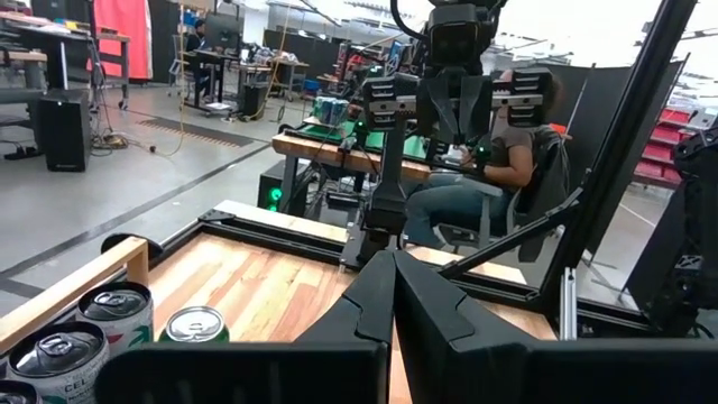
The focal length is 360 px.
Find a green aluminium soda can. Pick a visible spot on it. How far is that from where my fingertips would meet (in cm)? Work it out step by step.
Where the fingertips would meet: pixel (394, 268), depth ≈ 11.0 cm
Green aluminium soda can: pixel (195, 324), depth ≈ 35.2 cm
Forward = object depth − fingertip depth = 35.2 − 11.0 = 24.2 cm
Right of the fingertips ≈ -17.1 cm
Down from the fingertips ≈ 9.8 cm
Straight-line distance = √(forward² + right² + down²) = √(24.2² + (-17.1)² + 9.8²) = 31.2 cm
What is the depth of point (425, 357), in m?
0.071
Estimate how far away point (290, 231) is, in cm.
81.5
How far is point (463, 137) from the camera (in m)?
0.315
